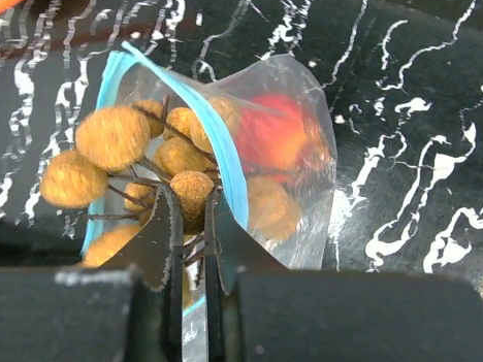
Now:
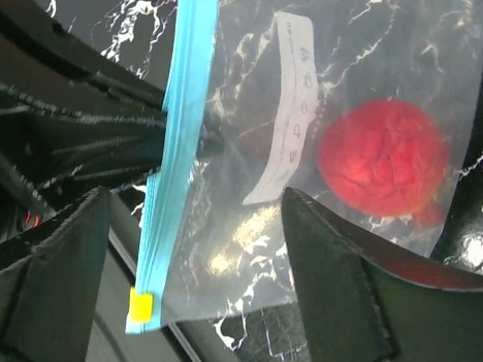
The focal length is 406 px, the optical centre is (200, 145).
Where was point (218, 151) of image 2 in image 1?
moved
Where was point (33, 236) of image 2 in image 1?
on the gripper
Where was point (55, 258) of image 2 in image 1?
on the gripper
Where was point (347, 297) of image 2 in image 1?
on the gripper
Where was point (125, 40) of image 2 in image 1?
out of view
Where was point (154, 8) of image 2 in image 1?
out of view
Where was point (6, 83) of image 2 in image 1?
moved
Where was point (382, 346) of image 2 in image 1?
on the gripper
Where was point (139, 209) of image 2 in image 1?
hidden
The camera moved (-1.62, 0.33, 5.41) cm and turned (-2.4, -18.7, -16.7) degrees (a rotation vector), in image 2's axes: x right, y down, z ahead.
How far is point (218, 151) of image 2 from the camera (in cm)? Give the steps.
Match in image 1: it moved, so can't triangulate
Estimated depth ≈ 17.6 cm
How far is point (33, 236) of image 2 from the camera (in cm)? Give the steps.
Match in image 1: it moves with the camera, so can't triangulate
Estimated depth ≈ 9.8 cm
